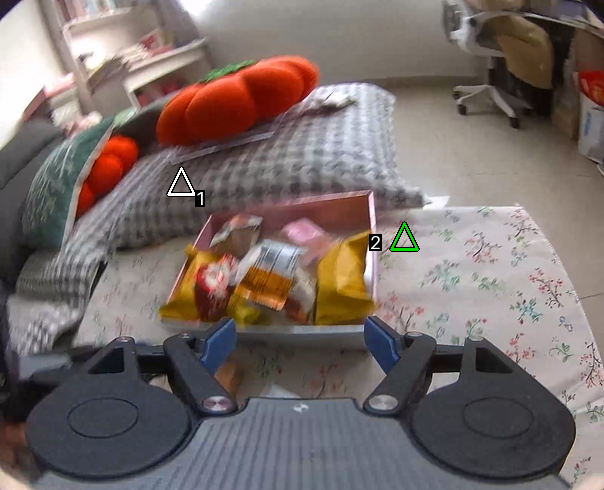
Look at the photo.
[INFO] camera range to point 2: 349 millimetres
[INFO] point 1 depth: 484 millimetres
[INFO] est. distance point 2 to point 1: 402 millimetres
